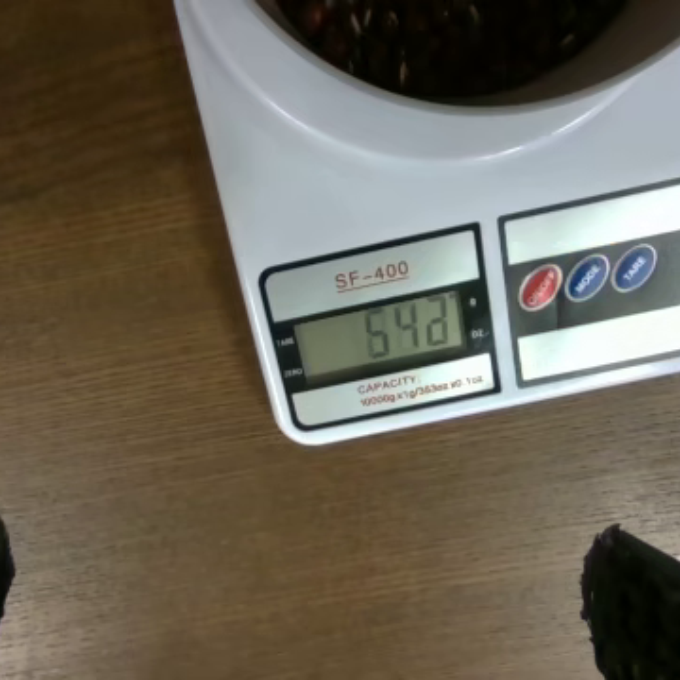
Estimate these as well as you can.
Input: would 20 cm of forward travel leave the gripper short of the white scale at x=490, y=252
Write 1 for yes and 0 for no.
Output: 0
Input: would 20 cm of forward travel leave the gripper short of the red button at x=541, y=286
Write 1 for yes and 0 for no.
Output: 0
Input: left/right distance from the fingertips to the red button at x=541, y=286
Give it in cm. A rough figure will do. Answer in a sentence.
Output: The lateral move that lines the hand up with the red button at x=541, y=286 is 7 cm right.
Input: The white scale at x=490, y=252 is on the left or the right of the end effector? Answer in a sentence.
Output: The white scale at x=490, y=252 lies to the gripper's right.
